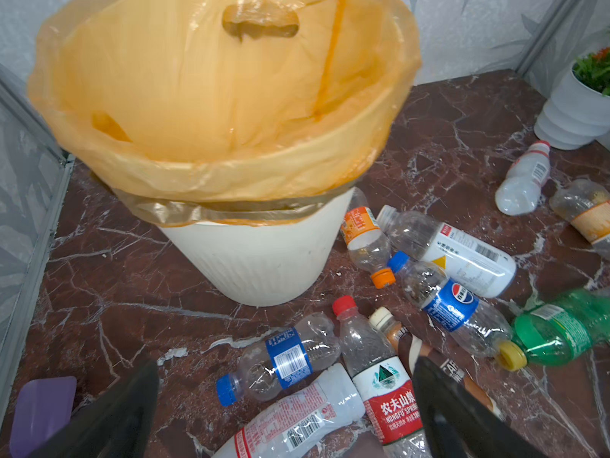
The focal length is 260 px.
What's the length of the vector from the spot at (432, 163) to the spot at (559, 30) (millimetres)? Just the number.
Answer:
491
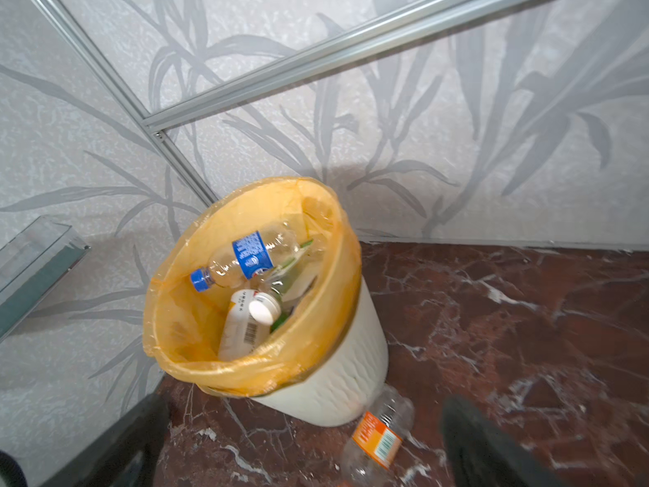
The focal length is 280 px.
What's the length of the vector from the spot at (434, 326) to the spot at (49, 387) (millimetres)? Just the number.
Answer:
785
